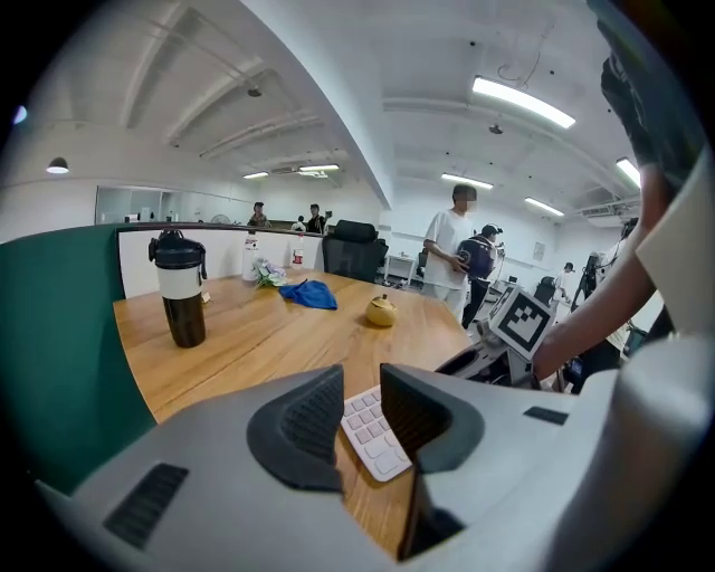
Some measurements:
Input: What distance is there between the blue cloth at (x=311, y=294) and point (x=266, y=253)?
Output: Best guess: 47.0 cm.
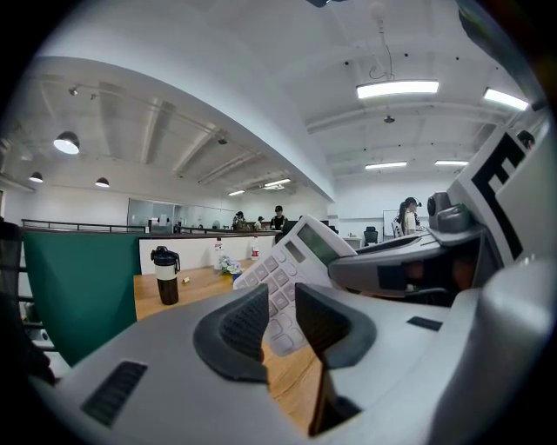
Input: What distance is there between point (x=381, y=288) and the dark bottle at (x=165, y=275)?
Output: Best guess: 55.1 cm.
